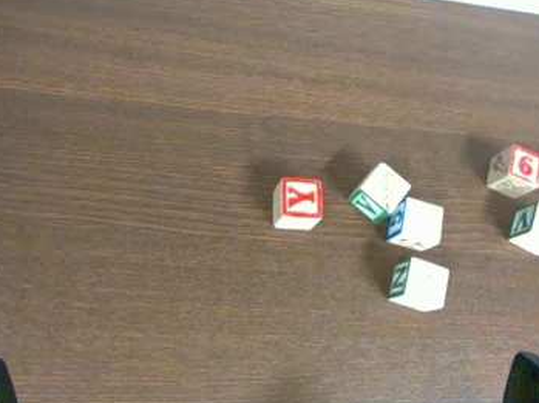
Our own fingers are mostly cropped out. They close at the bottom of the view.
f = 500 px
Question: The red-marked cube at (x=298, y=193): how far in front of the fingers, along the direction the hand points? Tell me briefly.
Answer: About 26.1 cm along the axis.

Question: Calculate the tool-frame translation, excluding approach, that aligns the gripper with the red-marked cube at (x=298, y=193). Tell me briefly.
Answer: The gripper should go 2.5 cm right and 7.9 cm down.

